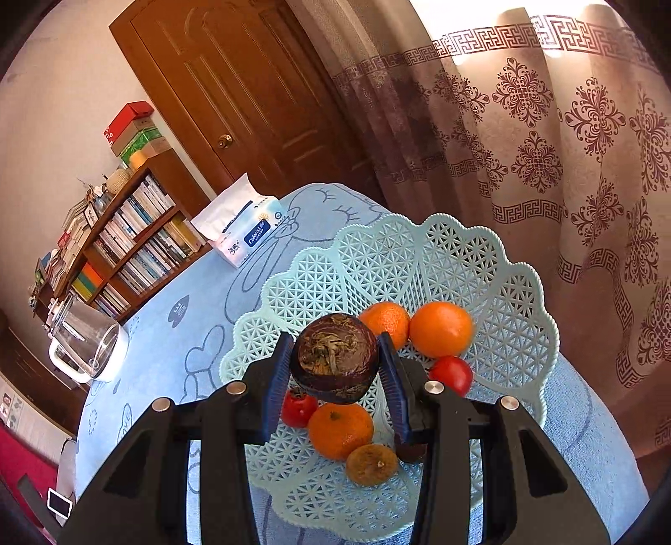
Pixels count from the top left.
> Given the spot at (x=304, y=80) and the dark purple-brown round fruit @ (x=334, y=364), return the one farther from the camera.
The spot at (x=304, y=80)
> In terms of distance to the camera, which is greater: the pale green lattice basket @ (x=482, y=268) or the spot at (x=198, y=209)?
The spot at (x=198, y=209)
> Who is nearer to the camera, the brownish kiwi @ (x=371, y=464) or the spot at (x=113, y=291)?
The brownish kiwi @ (x=371, y=464)
> The dark purple-brown round fruit @ (x=334, y=364) is how far from the pale green lattice basket @ (x=482, y=268)?
Roughly 0.117 m
